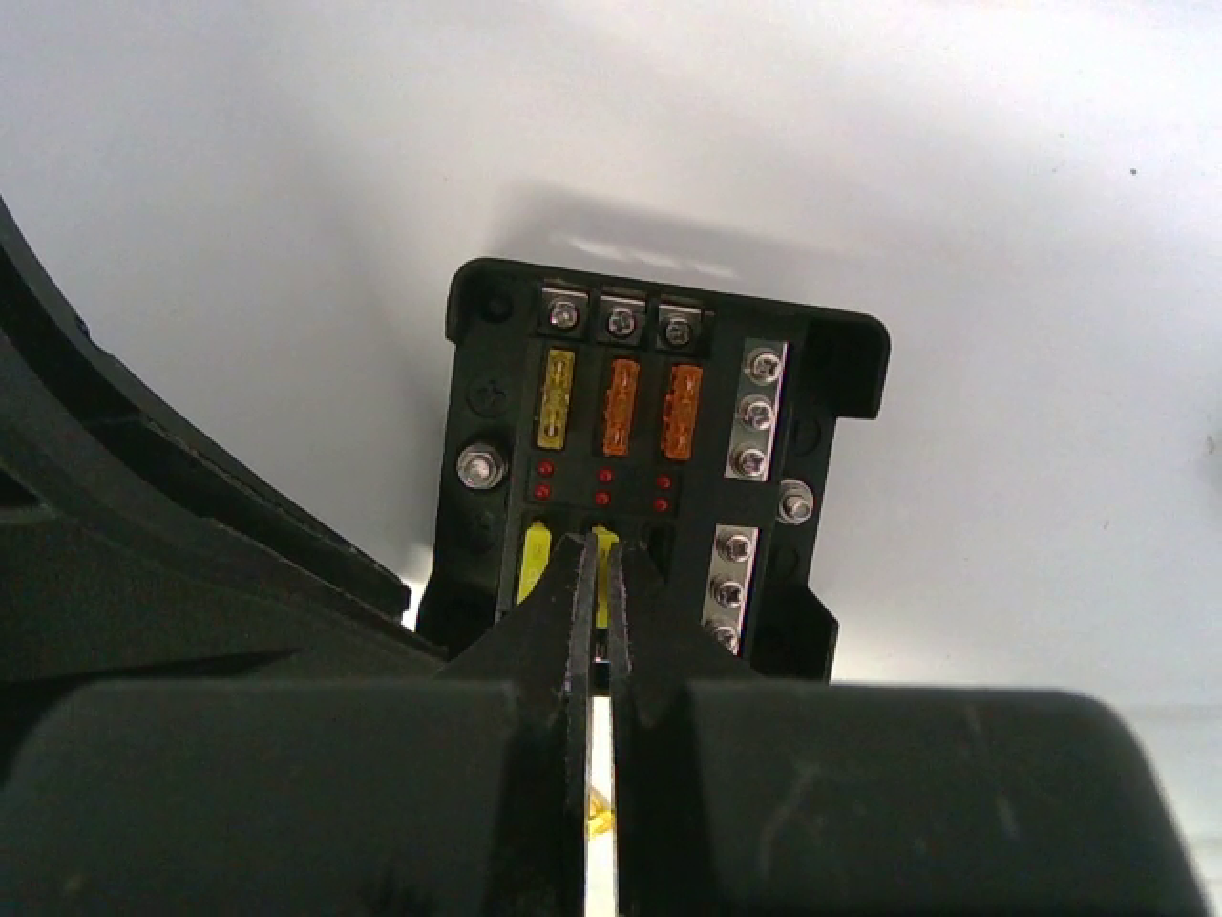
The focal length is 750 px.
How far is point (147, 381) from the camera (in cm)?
16.3
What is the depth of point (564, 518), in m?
0.15
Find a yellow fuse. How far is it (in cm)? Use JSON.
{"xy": [558, 373], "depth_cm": 14.3}
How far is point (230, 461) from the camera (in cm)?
13.5
